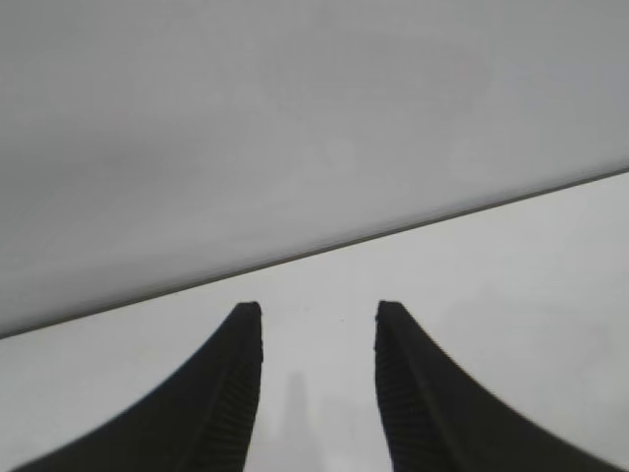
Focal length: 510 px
Operator: Say the depth of pixel x=462, y=177. Use m. Round it.
Robot: 0.32
Operator: Say the depth of pixel x=326, y=414. Use m. Round it.
Robot: 0.28
Operator: Say the depth of pixel x=19, y=149. Use m. Round it.
Robot: 0.20
Operator: Say the depth of pixel x=54, y=238. Use m. Round it.
Robot: 0.25
Operator: Say the depth of pixel x=42, y=72. Use m. Round it.
Robot: 0.17
Operator: Say the depth of pixel x=379, y=319. Use m. Round it.
Robot: 0.11
